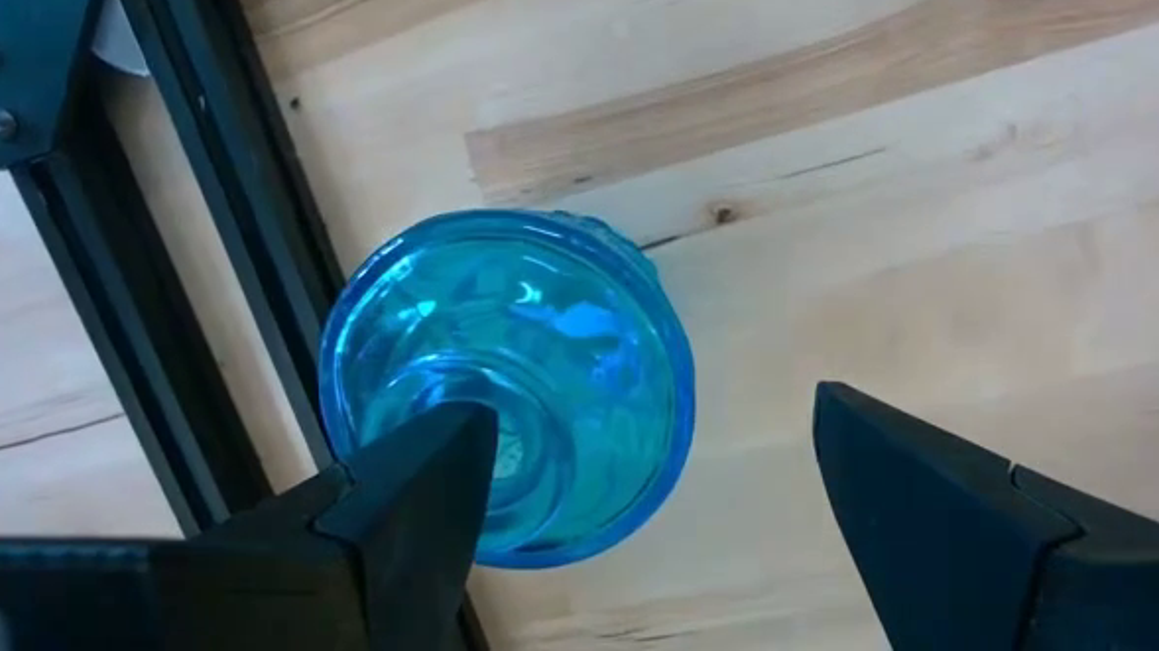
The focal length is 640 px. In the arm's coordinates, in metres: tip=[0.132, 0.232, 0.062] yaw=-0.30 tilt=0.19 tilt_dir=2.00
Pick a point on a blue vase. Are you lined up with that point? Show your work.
Blue vase: pixel (508, 388)
Going straight down, the gripper lands at: (668, 387)
Gap right in the picture ≈ -0.028 m
Gap up in the picture ≈ 0.003 m
Picture right, in the arm's axes = (cos(yaw), sin(yaw)) = (cos(-0.30), sin(-0.30)) = (0.955, -0.296)
Picture up, in the arm's axes = (-sin(yaw), cos(yaw)) = (0.296, 0.955)
Move = gap right * picture right + gap up * picture up = -0.028 * (0.955, -0.296) + 0.003 * (0.296, 0.955) = (-0.026, 0.011) m
Target = tip + move = (0.132, 0.232) + (-0.026, 0.011) = (0.106, 0.243) m
Distance to move = sqrt((-0.026)^2 + 0.011^2) = 0.028 m
Lined up (within 0.02 m)? 0.028 >= 0.02, so no
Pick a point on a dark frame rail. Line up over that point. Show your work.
Dark frame rail: pixel (244, 211)
Going straight down, the gripper lands at: (668, 387)
Gap right in the picture ≈ -0.123 m
Gap up in the picture ≈ 0.030 m
Picture right, in the arm's axes = (cos(yaw), sin(yaw)) = (cos(-0.30), sin(-0.30)) = (0.955, -0.296)
Picture up, in the arm's axes = (-sin(yaw), cos(yaw)) = (0.296, 0.955)
Move = gap right * picture right + gap up * picture up = -0.123 * (0.955, -0.296) + 0.030 * (0.296, 0.955) = (-0.109, 0.065) m
Target = tip + move = (0.132, 0.232) + (-0.109, 0.065) = (0.023, 0.297) m
Distance to move = sqrt((-0.109)^2 + 0.065^2) = 0.127 m
Already lined up (within 0.02 m)? 0.127 >= 0.02, so no
